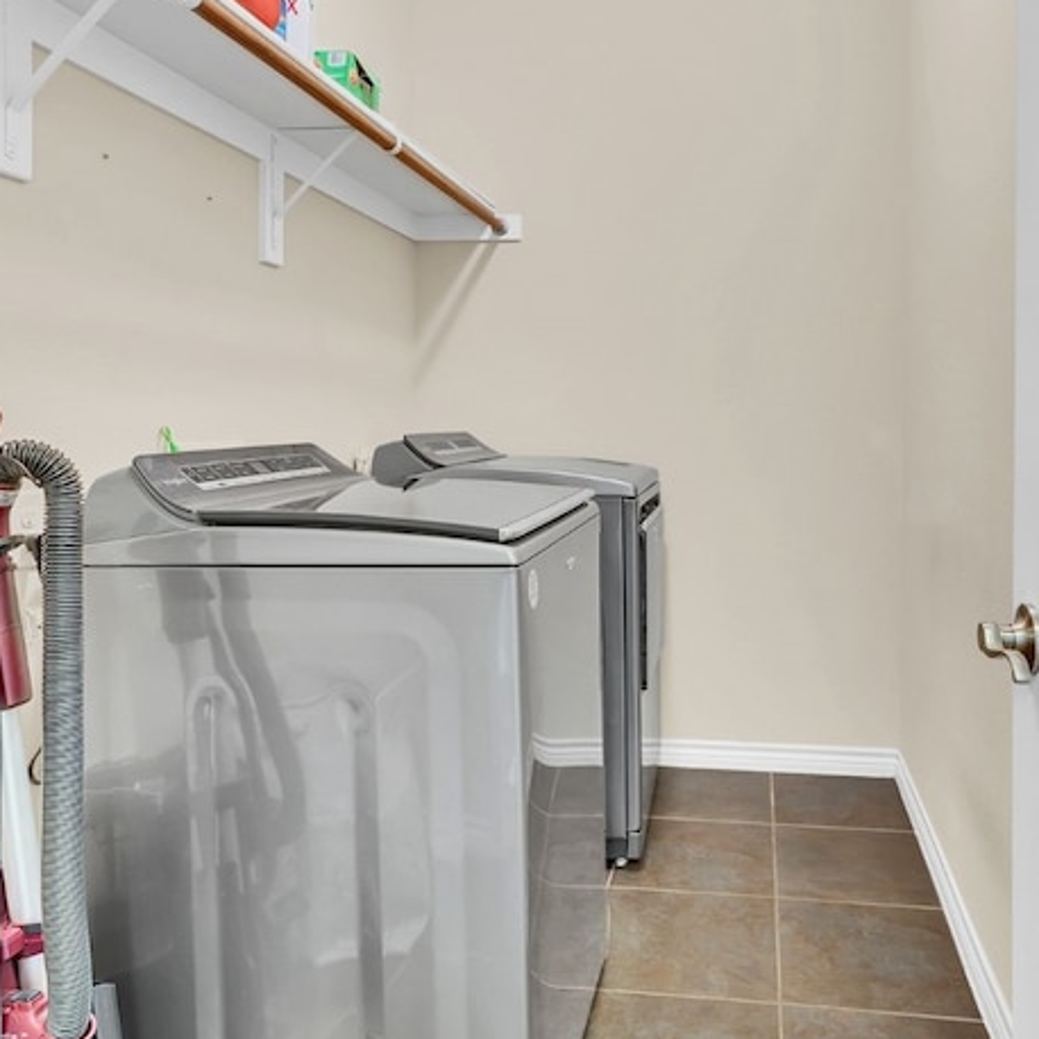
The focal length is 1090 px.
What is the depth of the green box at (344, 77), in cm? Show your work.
Endpoints: (315, 50), (380, 100)
True size ≈ 17.3 cm
Size in pixels = sqrt((380 - 315)^2 + (100 - 50)^2) = 82 px
Depth = focal length * true size / size in pixels = 1090 * 17.3 / 82 = 230.0 cm
